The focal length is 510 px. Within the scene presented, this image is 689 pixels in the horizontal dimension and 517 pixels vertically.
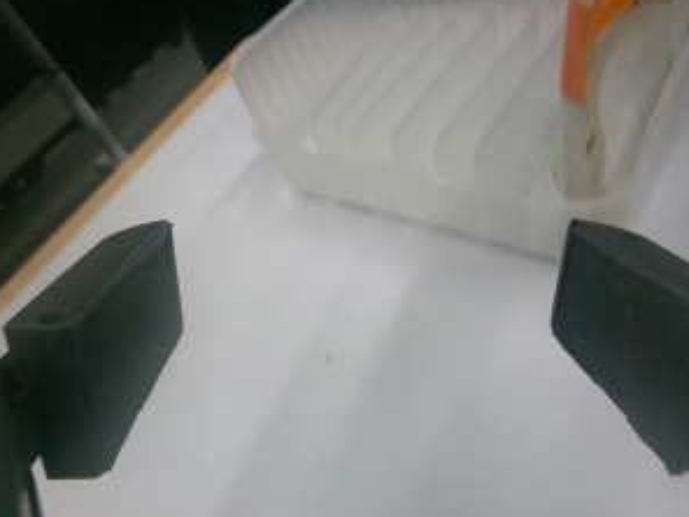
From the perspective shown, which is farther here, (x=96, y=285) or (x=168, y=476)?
(x=168, y=476)

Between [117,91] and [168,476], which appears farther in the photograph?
[117,91]

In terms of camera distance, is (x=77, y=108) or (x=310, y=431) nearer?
(x=310, y=431)

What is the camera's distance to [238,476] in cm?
23.2

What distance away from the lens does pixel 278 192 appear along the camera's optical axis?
1.199 ft

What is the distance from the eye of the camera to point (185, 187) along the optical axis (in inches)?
16.11

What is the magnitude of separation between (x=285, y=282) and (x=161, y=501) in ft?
0.434

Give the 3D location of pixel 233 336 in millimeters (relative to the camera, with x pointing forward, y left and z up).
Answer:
(289, 64, -45)

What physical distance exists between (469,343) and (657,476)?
0.089 meters

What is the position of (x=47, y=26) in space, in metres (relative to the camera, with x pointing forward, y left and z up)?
(2.072, 1.231, 0.961)

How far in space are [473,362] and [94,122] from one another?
6.026ft

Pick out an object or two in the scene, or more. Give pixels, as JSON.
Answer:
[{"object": "container", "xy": [448, 115]}]

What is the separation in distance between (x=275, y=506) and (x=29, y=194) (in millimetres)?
2081

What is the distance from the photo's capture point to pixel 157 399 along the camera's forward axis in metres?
0.274

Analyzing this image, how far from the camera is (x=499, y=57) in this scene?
340 mm

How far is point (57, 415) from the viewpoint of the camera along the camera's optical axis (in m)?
0.071

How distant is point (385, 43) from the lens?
372 millimetres

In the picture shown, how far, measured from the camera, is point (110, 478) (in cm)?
25.1
